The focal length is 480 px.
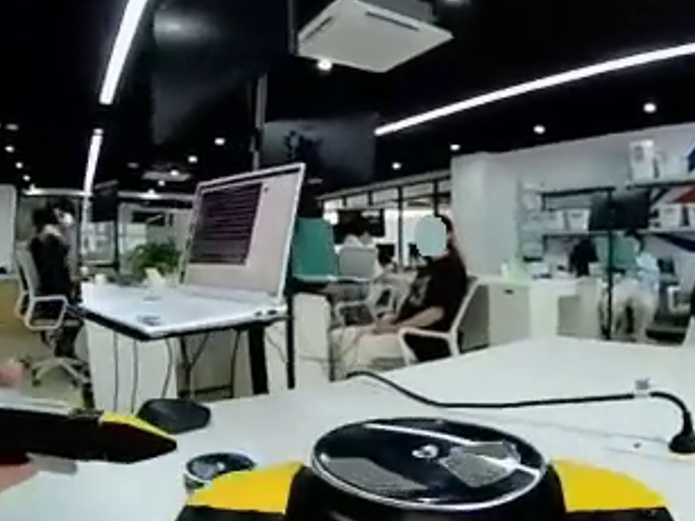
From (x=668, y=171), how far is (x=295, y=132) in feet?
13.97

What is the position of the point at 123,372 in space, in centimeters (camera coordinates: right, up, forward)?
(-100.8, -48.8, 191.9)

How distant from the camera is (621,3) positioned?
2.73 meters

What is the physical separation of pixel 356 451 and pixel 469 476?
25 mm

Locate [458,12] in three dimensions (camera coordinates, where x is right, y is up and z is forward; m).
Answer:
(0.795, 1.920, 3.262)

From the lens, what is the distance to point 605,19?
3.00m

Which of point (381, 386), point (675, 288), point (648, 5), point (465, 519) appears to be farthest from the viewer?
point (675, 288)

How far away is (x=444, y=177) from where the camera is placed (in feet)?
17.84

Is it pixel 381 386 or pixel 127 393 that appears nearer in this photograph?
pixel 381 386

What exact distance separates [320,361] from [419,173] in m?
3.72

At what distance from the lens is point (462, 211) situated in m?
5.26

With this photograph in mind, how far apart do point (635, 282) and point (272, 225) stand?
389.2 centimetres

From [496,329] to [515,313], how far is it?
0.624ft

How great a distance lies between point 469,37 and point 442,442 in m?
4.14

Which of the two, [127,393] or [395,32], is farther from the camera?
[395,32]

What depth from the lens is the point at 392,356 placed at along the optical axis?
90.98 inches

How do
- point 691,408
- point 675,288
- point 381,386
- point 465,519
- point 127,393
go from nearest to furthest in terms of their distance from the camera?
1. point 465,519
2. point 691,408
3. point 381,386
4. point 127,393
5. point 675,288

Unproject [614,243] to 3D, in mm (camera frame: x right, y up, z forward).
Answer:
(2071, 131, 3315)

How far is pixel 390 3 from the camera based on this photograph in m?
2.76

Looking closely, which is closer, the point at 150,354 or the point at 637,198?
the point at 150,354

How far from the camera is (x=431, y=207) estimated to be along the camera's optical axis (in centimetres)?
542.9

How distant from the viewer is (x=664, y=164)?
4.24 m

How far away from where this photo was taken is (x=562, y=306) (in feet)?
11.72
